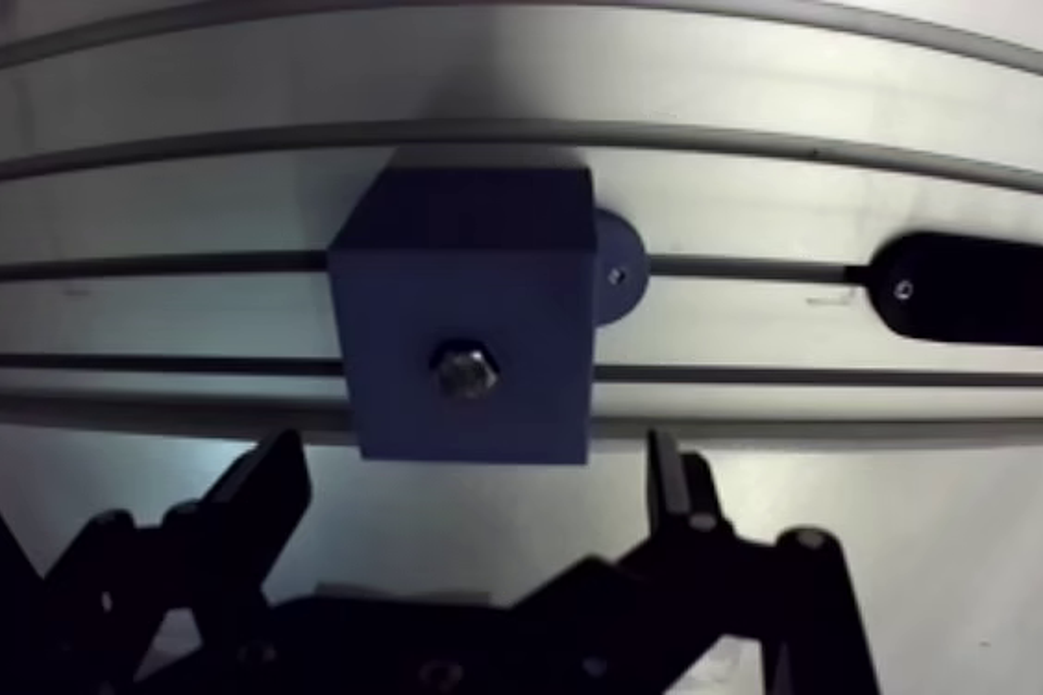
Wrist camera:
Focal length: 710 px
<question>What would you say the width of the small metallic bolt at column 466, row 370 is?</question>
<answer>19 mm.</answer>
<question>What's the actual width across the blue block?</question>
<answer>72 mm.</answer>
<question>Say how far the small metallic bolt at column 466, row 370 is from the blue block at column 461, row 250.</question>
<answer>36 mm.</answer>
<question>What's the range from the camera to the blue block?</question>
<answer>183 mm.</answer>
